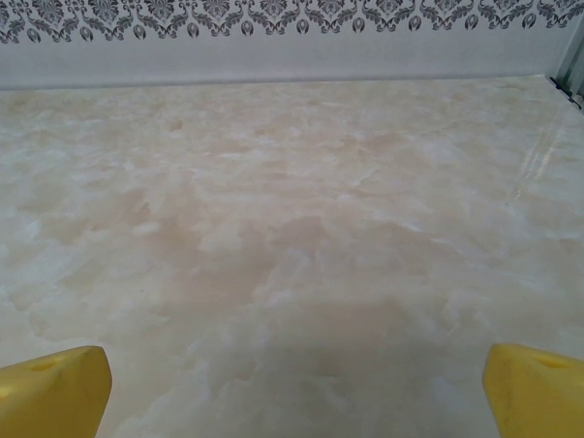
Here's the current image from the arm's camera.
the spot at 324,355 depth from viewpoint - 18.8 cm
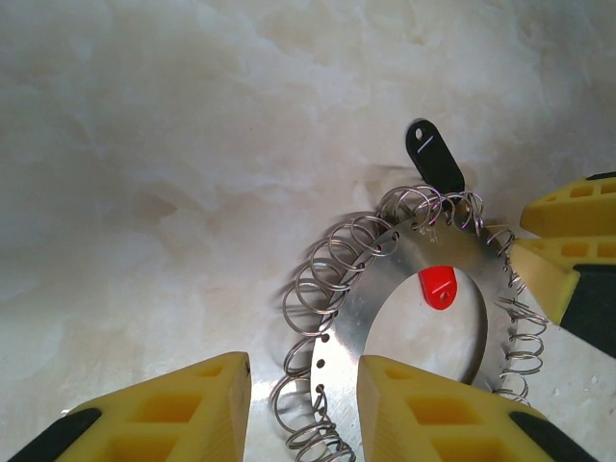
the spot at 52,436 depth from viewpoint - 5.7 cm
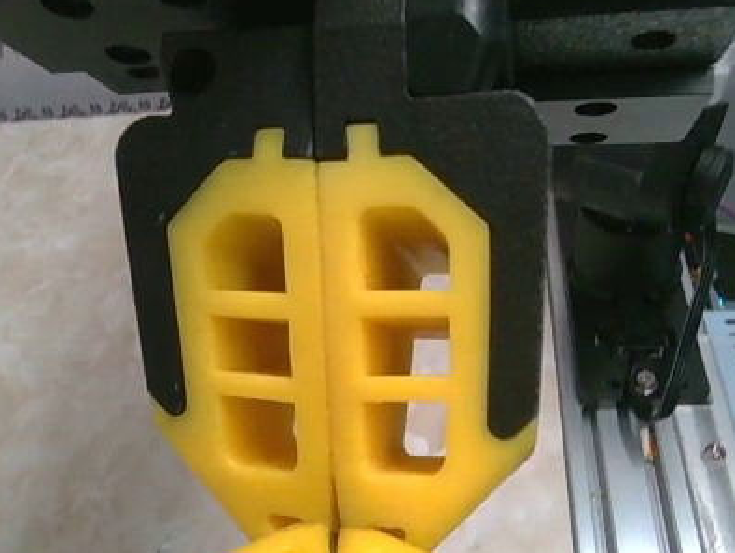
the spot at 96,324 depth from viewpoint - 52.1 cm
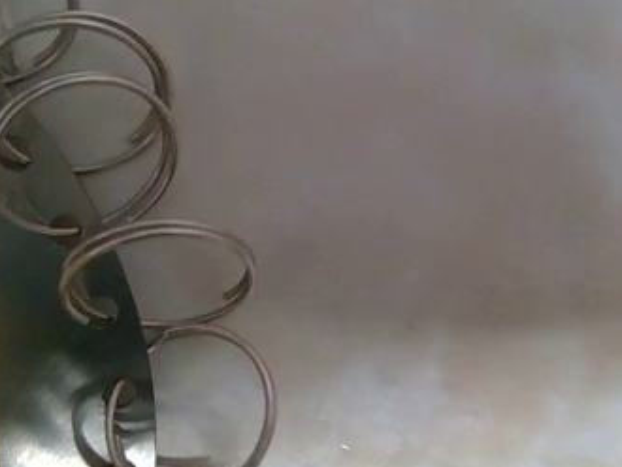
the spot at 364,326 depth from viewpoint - 10.7 cm
